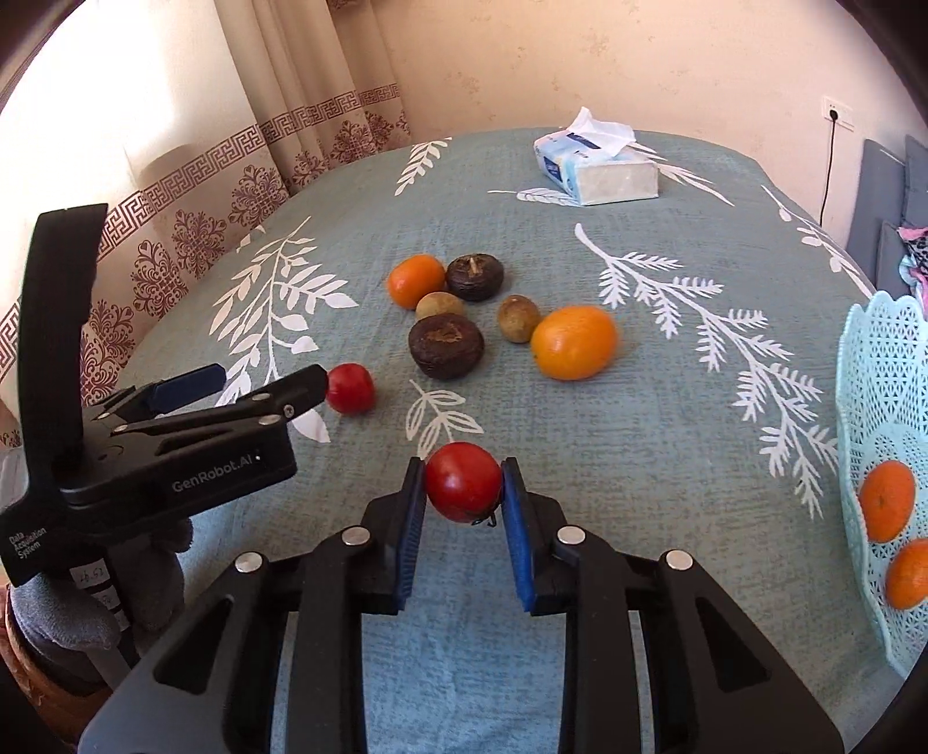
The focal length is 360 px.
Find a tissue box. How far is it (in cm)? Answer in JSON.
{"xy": [594, 176], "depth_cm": 27.0}
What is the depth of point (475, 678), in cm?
9.6
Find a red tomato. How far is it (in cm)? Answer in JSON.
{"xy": [462, 475], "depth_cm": 10.6}
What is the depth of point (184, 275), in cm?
40.6
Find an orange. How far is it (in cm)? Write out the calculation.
Location: (575, 341)
Endpoints: (563, 308), (588, 377)
Size in pixels = sqrt((588 - 563)**2 + (377 - 308)**2) = 73 px
Real size ~ 3.5 cm
Depth = focal length * real size / size in pixels = 360 * 3.5 / 73 = 17.3 cm
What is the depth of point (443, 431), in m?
0.18
